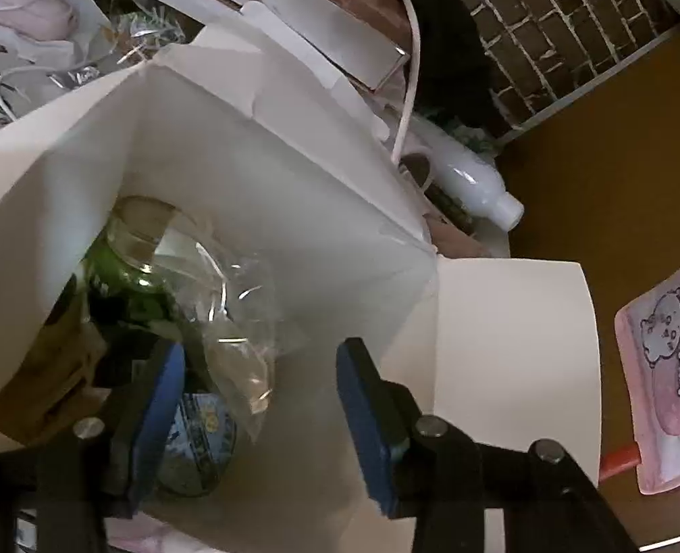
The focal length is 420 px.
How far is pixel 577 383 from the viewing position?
0.470ft

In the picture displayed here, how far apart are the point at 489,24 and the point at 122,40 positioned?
1.701 ft

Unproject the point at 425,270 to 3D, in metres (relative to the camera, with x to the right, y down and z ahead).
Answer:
(0.039, -0.003, 0.188)

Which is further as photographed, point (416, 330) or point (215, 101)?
point (416, 330)

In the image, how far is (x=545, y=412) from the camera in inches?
5.60

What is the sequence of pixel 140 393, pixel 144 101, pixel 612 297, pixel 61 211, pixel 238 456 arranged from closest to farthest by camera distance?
pixel 140 393 → pixel 61 211 → pixel 144 101 → pixel 238 456 → pixel 612 297

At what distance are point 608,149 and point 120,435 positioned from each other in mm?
583

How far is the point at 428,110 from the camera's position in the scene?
446mm

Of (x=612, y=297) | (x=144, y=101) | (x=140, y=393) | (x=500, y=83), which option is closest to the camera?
(x=140, y=393)

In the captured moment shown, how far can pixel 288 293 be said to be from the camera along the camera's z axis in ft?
0.766

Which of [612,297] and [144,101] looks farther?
[612,297]

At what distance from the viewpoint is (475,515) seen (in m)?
0.059

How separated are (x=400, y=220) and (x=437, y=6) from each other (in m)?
0.282

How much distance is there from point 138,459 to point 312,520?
0.121m

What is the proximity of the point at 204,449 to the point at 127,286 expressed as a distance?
0.312ft

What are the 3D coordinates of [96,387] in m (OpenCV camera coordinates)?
(-0.105, 0.052, 0.156)

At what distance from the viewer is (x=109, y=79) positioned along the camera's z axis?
0.119 m

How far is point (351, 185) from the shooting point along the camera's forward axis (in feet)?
0.543

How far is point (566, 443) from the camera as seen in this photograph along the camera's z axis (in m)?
0.134

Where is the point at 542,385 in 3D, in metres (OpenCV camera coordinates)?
(0.082, 0.044, 0.147)

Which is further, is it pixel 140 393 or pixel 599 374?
pixel 599 374

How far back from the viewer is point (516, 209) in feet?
1.275

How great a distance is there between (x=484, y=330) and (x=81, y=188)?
6.45 inches
